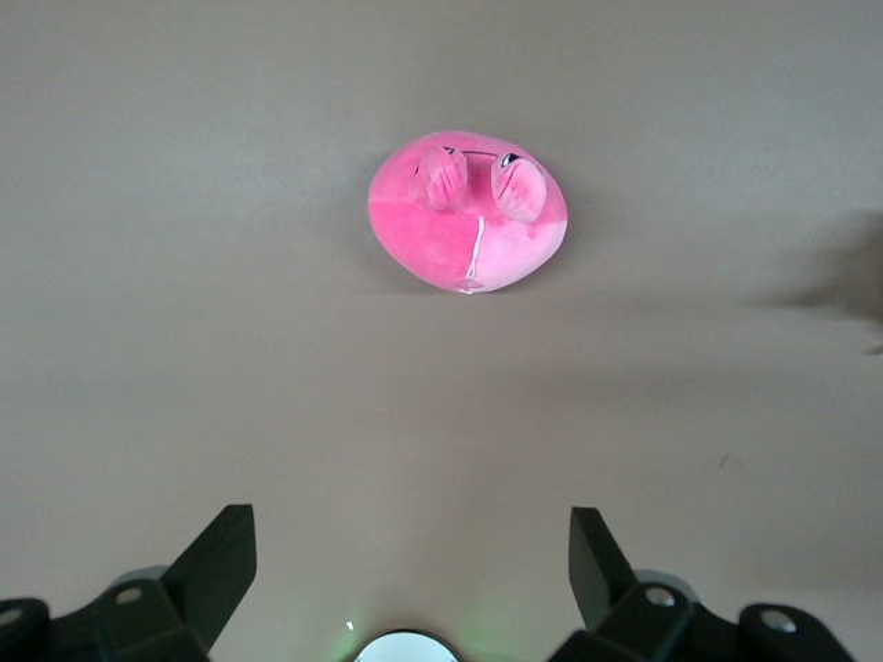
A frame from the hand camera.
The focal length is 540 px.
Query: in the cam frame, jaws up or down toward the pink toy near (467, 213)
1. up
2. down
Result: 1.
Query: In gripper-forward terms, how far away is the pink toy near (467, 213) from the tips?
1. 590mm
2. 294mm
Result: 2.
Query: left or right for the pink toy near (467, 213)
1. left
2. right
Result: 2.
